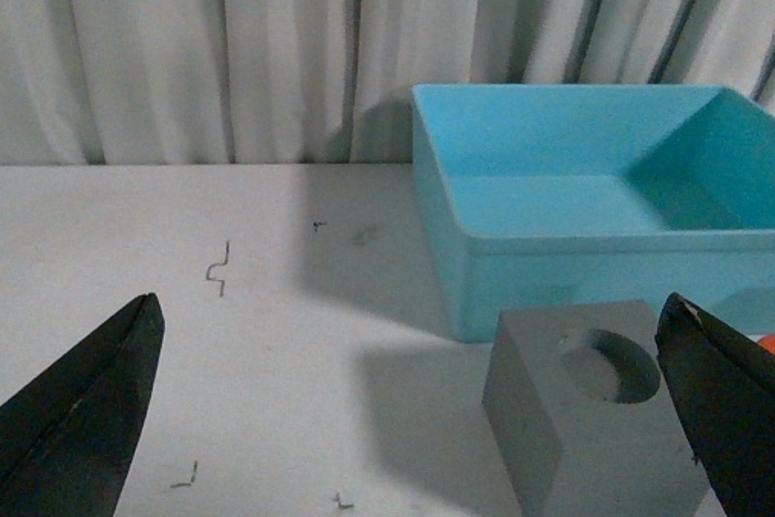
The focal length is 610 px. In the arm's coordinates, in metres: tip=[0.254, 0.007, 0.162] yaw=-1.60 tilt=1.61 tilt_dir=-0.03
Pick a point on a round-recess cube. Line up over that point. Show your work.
Round-recess cube: at (589, 433)
Going straight down, the gripper lands: below the picture
Offset right in the picture ≈ 0.111 m
Offset up in the picture ≈ 0.109 m
Picture right, in the arm's axes = (cos(yaw), sin(yaw)) = (cos(-1.60), sin(-1.60)) = (-0.029, -1.000)
Picture up, in the arm's axes = (-sin(yaw), cos(yaw)) = (1.000, -0.029)
Move = offset right * picture right + offset up * picture up = 0.111 * (-0.029, -1.000) + 0.109 * (1.000, -0.029) = (0.106, -0.114) m
New position = tip + move = (0.254, 0.007) + (0.106, -0.114) = (0.360, -0.107) m
Length of the move = sqrt(0.106^2 + (-0.114)^2) = 0.156 m
Lined up before the move (within 0.02 m)? 0.156 >= 0.02, so no
